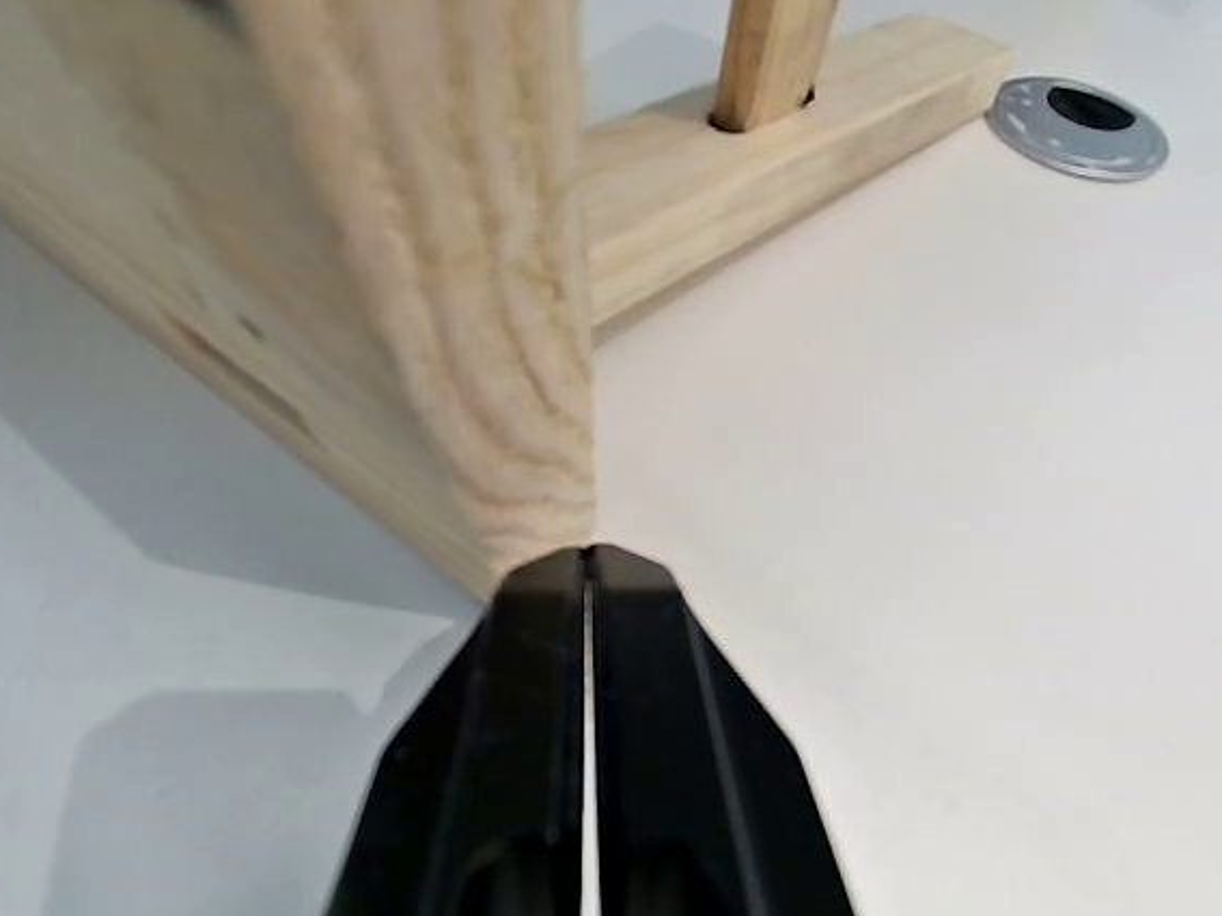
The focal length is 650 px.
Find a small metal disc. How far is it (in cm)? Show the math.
Position in the image: (1070, 126)
Edge pixels: (996, 102), (1168, 159)
Size in pixels = sqrt((1168 - 996)^2 + (159 - 102)^2) = 181 px
True size: about 5.8 cm
Depth = focal length * true size / size in pixels = 650 * 5.8 / 181 = 20.8 cm
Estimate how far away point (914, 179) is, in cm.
20.1
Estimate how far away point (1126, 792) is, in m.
0.112
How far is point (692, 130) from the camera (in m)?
0.163
